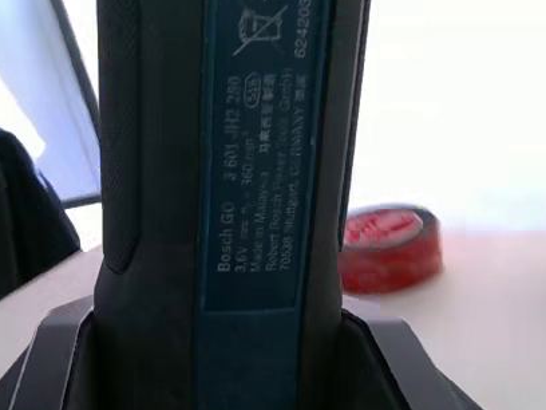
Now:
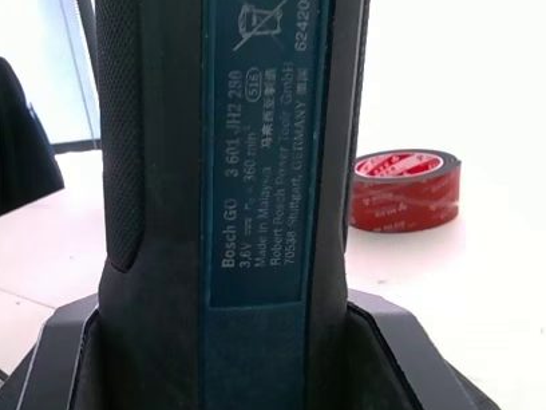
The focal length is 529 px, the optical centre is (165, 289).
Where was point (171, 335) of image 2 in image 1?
on the gripper
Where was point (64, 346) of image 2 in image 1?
on the gripper
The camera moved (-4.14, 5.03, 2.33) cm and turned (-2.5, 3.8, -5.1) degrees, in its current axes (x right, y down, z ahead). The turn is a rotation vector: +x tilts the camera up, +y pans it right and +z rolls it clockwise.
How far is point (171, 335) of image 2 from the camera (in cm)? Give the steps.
In image 1: it moves with the camera, so can't triangulate
Depth by eye ≈ 7.1 cm
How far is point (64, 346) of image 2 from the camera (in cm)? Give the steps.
In image 1: it moves with the camera, so can't triangulate
Depth by eye ≈ 7.5 cm
